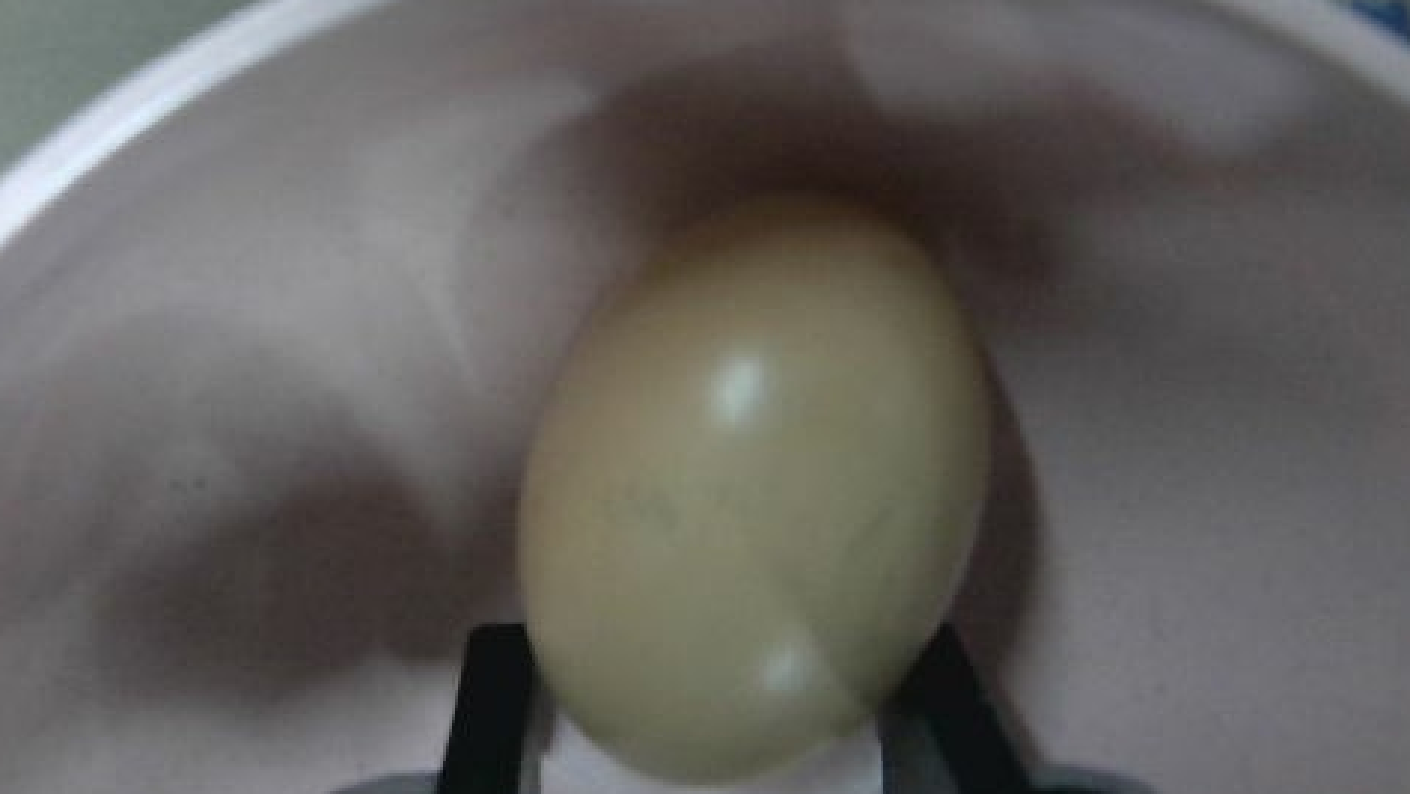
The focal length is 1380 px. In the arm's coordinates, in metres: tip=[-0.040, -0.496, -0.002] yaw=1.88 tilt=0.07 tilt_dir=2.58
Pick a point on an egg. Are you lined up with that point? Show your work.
Egg: pixel (754, 483)
Spot straight below the gripper: (707, 714)
Error right in the image ≈ 0.002 m
Error up in the image ≈ 0.034 m
Image right, in the arm's axes = (cos(yaw), sin(yaw)) = (cos(1.88), sin(1.88)) = (-0.304, 0.953)
Image up, in the arm's axes = (-sin(yaw), cos(yaw)) = (-0.953, -0.304)
Move = error right * image right + error up * image up = 0.002 * (-0.304, 0.953) + 0.034 * (-0.953, -0.304) = (-0.033, -0.008) m
Target = tip + move = (-0.040, -0.496) + (-0.033, -0.008) = (-0.073, -0.504) m
Length of the move = sqrt((-0.033)^2 + (-0.008)^2) = 0.034 m
Lined up (within 0.02 m)? 0.034 >= 0.02, so no
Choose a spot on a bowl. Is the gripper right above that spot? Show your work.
Bowl: pixel (144, 361)
Spot straight below the gripper: (707, 714)
Error right in the image ≈ -0.056 m
Error up in the image ≈ 0.047 m
Image right, in the arm's axes = (cos(yaw), sin(yaw)) = (cos(1.88), sin(1.88)) = (-0.304, 0.953)
Image up, in the arm's axes = (-sin(yaw), cos(yaw)) = (-0.953, -0.304)
Move = error right * image right + error up * image up = -0.056 * (-0.304, 0.953) + 0.047 * (-0.953, -0.304) = (-0.028, -0.068) m
Target = tip + move = (-0.040, -0.496) + (-0.028, -0.068) = (-0.068, -0.564) m
Length of the move = sqrt((-0.028)^2 + (-0.068)^2) = 0.074 m
Lined up (within 0.02 m)? 0.074 >= 0.02, so no
